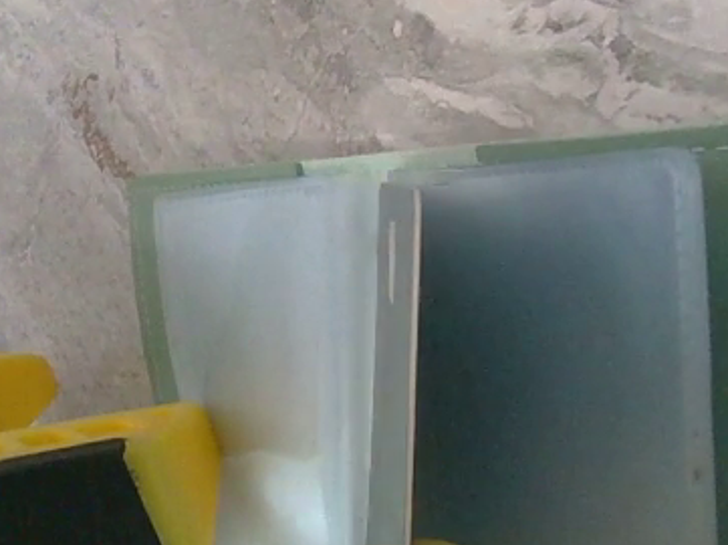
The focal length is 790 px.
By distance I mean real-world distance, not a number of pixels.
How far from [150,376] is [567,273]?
132mm

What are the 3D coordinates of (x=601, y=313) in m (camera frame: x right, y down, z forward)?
(0.030, 0.005, 0.097)

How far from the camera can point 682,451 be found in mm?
90

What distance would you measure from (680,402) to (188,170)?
13.9 cm

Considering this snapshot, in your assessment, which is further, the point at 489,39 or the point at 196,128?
the point at 196,128

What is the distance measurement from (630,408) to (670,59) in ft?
0.149

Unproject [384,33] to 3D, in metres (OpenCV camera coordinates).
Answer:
(0.004, -0.043, 0.143)

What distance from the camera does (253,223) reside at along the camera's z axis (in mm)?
150

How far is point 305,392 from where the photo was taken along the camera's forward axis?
0.142 metres

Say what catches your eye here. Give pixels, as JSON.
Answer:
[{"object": "thin sheet", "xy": [406, 388]}]

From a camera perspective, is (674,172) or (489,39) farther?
(489,39)

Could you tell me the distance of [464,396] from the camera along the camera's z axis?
0.113m

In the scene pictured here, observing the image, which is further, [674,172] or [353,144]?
[353,144]

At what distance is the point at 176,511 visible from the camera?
0.470 ft

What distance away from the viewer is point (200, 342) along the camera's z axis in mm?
167

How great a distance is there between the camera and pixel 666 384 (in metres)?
0.092

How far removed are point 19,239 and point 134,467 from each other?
0.182 m

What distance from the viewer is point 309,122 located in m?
0.160
